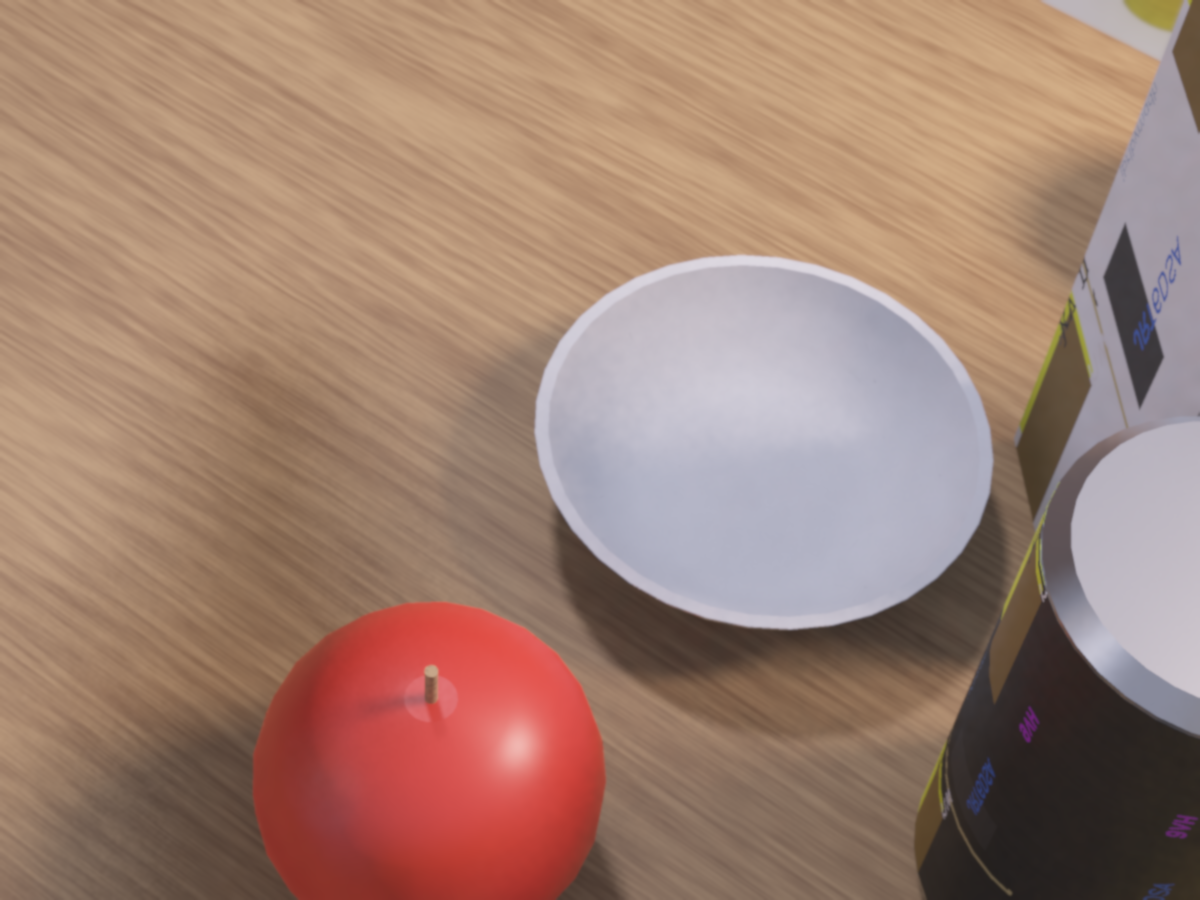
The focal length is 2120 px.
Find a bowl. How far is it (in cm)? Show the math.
Location: (763, 442)
Edges: (538, 395), (989, 490)
Span in pixels = sqrt((989 - 538)**2 + (490 - 395)**2) = 461 px
Physical span ~ 10.5 cm
Depth = focal length * physical span / span in pixels = 2120 * 10.5 / 461 = 48.3 cm
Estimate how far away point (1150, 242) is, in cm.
42.3
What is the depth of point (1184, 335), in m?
0.406
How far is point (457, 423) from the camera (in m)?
0.510
